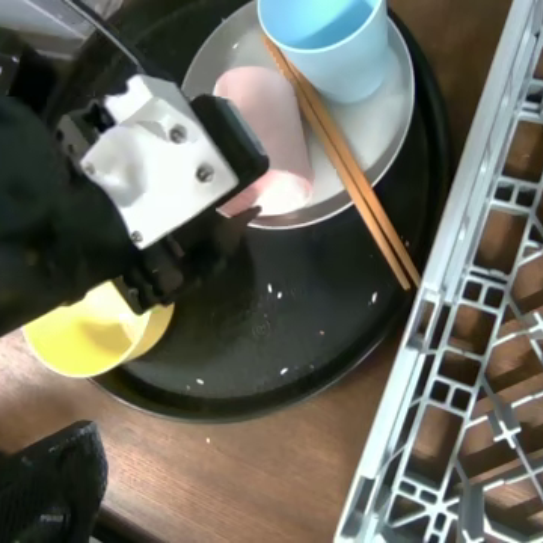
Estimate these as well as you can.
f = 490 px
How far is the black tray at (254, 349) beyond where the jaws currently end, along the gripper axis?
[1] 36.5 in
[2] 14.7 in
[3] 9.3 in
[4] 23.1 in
3
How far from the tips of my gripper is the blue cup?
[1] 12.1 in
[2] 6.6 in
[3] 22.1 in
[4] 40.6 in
1
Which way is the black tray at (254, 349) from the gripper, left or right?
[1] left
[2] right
1
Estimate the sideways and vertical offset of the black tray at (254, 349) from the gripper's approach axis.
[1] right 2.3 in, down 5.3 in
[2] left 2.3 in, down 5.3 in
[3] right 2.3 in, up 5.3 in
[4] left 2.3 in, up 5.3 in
2
